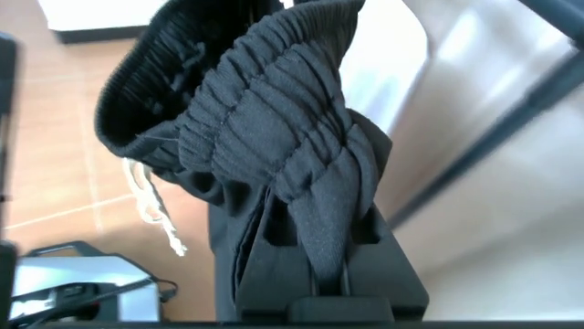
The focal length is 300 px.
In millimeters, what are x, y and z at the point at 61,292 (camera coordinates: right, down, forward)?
(-671, 378, 851)

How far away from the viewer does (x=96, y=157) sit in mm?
1405

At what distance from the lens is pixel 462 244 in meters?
0.632

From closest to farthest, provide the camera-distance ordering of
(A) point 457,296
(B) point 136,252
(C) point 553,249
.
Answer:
(C) point 553,249, (A) point 457,296, (B) point 136,252

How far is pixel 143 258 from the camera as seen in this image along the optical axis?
1212 mm

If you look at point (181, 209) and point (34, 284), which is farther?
point (181, 209)

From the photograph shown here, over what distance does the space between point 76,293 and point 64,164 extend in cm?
74.3

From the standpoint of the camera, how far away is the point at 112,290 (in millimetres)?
888

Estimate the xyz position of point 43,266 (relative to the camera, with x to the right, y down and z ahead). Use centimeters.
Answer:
(-71.8, 29.7, 84.3)

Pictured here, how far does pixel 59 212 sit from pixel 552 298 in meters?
1.603

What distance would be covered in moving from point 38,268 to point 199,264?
52.4 centimetres

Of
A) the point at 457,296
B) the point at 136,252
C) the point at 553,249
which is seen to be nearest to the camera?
the point at 553,249

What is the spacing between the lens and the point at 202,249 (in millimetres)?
1228

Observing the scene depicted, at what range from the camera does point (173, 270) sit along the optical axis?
47.13 inches

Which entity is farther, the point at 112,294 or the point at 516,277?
the point at 112,294

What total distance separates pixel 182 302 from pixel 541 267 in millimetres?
1123

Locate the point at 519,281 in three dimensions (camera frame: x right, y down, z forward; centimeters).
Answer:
(42.3, 21.4, 53.2)

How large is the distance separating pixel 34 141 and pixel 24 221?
41.2 cm

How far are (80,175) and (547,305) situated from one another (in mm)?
1652

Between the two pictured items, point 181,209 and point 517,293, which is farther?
point 181,209

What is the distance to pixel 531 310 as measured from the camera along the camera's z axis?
53.0 cm

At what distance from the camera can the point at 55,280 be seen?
84.8 centimetres

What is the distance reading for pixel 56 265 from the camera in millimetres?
859
